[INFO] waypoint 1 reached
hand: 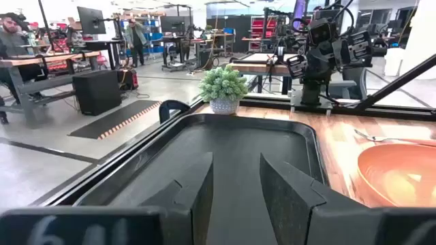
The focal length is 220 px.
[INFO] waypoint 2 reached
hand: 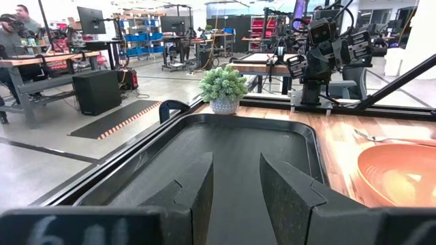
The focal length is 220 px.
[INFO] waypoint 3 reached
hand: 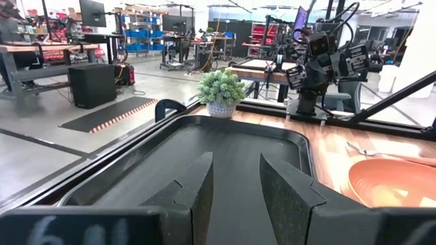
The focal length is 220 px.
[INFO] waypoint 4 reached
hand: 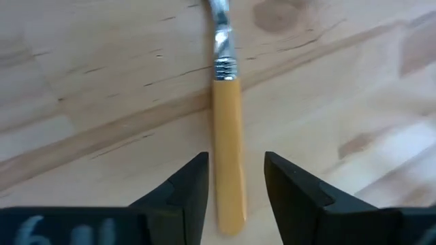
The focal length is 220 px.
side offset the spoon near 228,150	0.5 cm to the left
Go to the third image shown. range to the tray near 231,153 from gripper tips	39.8 cm
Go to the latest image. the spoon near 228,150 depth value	11.9 cm
